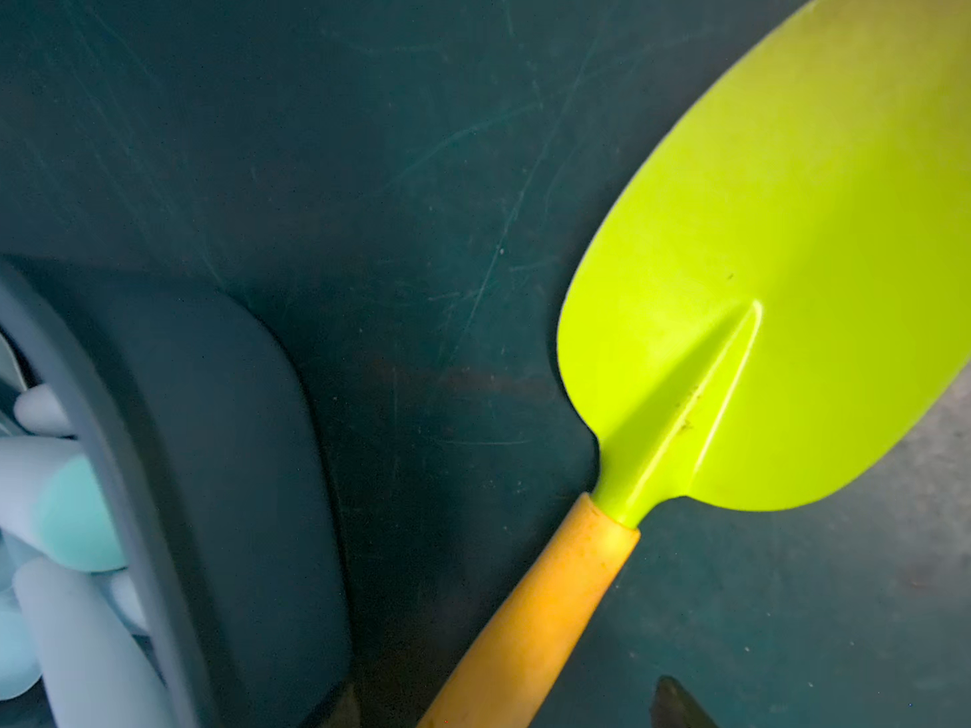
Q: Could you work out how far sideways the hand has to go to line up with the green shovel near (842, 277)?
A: Maybe 7.0 centimeters to the right.
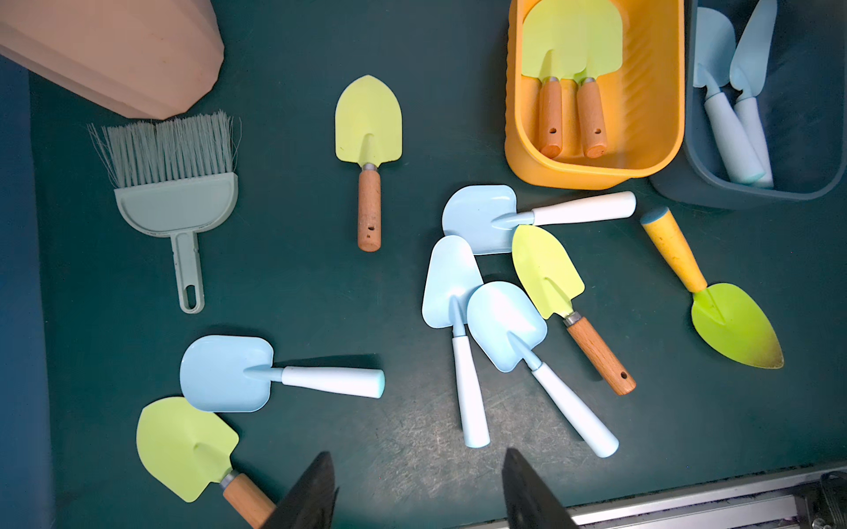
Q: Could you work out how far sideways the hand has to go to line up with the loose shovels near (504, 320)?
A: Maybe 9.0 centimeters to the right.
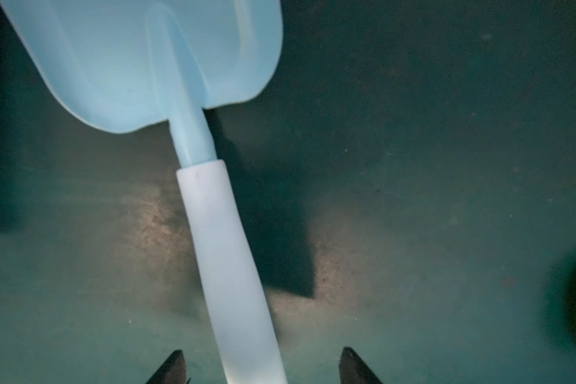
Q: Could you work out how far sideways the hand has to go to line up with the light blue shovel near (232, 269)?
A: Maybe 1.2 centimeters to the left.
